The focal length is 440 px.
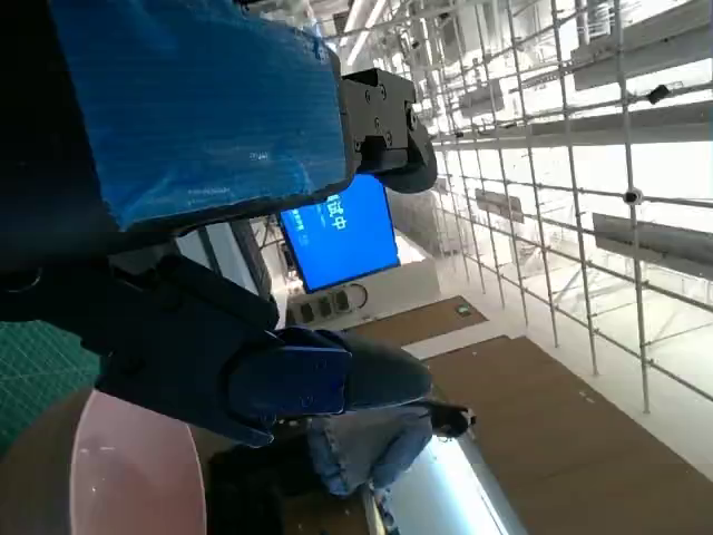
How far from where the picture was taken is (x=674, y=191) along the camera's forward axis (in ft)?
8.333

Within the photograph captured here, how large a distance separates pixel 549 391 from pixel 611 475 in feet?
2.526

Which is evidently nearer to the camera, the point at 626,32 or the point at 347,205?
the point at 347,205

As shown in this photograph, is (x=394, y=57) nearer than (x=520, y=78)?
No

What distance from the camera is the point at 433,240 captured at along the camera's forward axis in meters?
5.534

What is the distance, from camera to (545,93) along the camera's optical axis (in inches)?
132.39

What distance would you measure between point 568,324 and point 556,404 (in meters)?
1.077

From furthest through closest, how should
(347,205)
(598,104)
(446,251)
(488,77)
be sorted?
(446,251) → (488,77) → (598,104) → (347,205)

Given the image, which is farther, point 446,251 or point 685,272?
point 446,251

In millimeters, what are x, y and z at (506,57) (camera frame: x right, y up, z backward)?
(1287, 1812, -3691)

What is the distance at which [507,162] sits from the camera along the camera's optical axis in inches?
162.43

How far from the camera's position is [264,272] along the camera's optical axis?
1345 mm

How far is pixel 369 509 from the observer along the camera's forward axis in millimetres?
2575

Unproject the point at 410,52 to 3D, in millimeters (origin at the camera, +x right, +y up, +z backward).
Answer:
(608, 2388, -4776)

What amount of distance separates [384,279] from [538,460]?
272.6 cm

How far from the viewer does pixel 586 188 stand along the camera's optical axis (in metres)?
3.245

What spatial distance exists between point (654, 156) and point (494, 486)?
215.0 centimetres

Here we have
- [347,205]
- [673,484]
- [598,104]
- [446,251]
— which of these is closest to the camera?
[347,205]

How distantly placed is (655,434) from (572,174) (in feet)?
6.123

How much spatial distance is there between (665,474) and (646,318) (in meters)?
1.175

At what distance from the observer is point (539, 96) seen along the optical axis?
343.2cm

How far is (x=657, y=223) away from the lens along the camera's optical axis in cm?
273.0

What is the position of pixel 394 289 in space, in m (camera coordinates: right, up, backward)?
(0.448, -0.213, -4.937)
